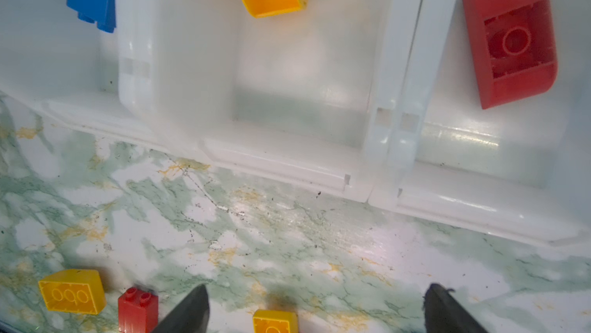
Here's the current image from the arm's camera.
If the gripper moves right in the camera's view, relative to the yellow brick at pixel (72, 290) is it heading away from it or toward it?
Away from it.
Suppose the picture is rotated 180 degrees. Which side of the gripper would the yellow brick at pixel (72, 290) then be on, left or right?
Right.
